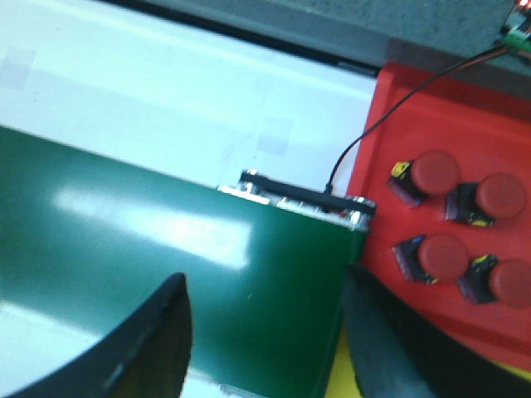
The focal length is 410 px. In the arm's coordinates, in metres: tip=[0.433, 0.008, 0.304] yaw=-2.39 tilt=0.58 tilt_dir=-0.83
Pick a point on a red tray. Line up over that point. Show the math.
Red tray: at (467, 120)
Where the gripper would land: (269, 289)
Offset right in the image ≈ 0.200 m
Offset up in the image ≈ 0.160 m
Image right, in the arm's axes = (cos(yaw), sin(yaw)) = (cos(-2.39), sin(-2.39)) = (-0.731, -0.683)
Image up, in the arm's axes = (-sin(yaw), cos(yaw)) = (0.683, -0.731)
Move = offset right × image right + offset up × image up = 0.200 × (-0.731, -0.683) + 0.160 × (0.683, -0.731) = (-0.037, -0.254) m
Target = tip + move = (0.433, 0.008) + (-0.037, -0.254) = (0.396, -0.246) m
Distance to move = √((-0.037)² + (-0.254)²) = 0.257 m
Lined up already (within 0.02 m)? 0.257 ≥ 0.02, so no
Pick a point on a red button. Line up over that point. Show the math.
Red button: at (443, 254)
Where the gripper would land: (269, 289)
Offset right in the image ≈ 0.134 m
Offset up in the image ≈ 0.024 m
Image right, in the arm's axes = (cos(yaw), sin(yaw)) = (cos(-2.39), sin(-2.39)) = (-0.731, -0.683)
Image up, in the arm's axes = (-sin(yaw), cos(yaw)) = (0.683, -0.731)
Move = offset right × image right + offset up × image up = 0.134 × (-0.731, -0.683) + 0.024 × (0.683, -0.731) = (-0.082, -0.109) m
Target = tip + move = (0.433, 0.008) + (-0.082, -0.109) = (0.351, -0.101) m
Distance to move = √((-0.082)² + (-0.109)²) = 0.136 m
Lined up already (within 0.02 m)? 0.136 ≥ 0.02, so no
